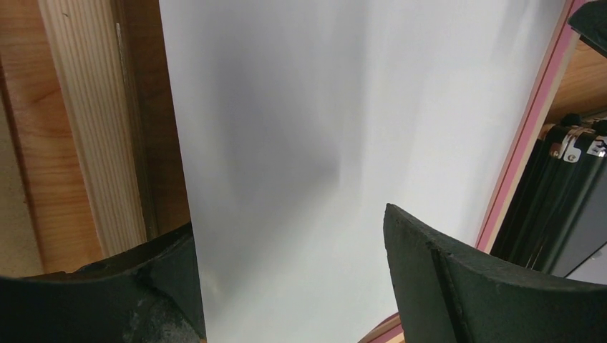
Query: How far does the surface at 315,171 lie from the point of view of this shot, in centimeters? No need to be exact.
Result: From the viewpoint of this photo, the surface at 315,171 is 17 cm away.
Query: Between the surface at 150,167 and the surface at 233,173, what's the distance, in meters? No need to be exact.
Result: The direct distance between the surface at 150,167 and the surface at 233,173 works out to 0.03 m.
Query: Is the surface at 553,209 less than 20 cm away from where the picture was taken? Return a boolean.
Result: False
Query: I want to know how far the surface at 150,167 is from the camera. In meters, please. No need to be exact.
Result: The range from the camera to the surface at 150,167 is 0.13 m.
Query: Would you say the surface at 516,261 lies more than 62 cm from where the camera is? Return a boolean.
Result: False
